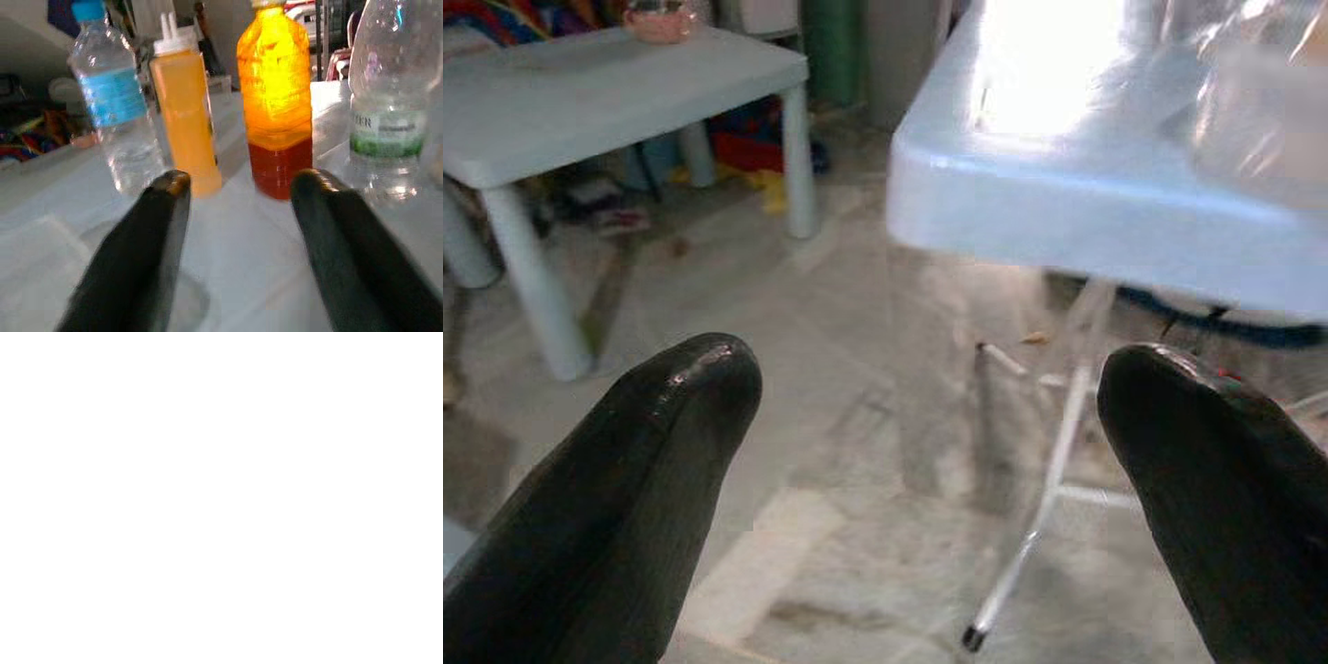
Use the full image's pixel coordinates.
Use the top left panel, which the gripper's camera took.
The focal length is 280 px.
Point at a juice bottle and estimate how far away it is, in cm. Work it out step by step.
Location: (276, 97)
Edges: (243, 101), (310, 98)
Apparent size = √((310 − 243)² + (101 − 98)²) = 67 px
Physical size ≈ 5.9 cm
Distance = focal length × physical size ÷ apparent size = 280 × 5.9 ÷ 67 = 24.7 cm
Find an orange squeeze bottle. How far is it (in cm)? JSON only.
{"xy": [182, 114], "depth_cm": 27.8}
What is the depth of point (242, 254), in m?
0.219
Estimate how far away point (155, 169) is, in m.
0.338
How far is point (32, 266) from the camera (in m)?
0.245
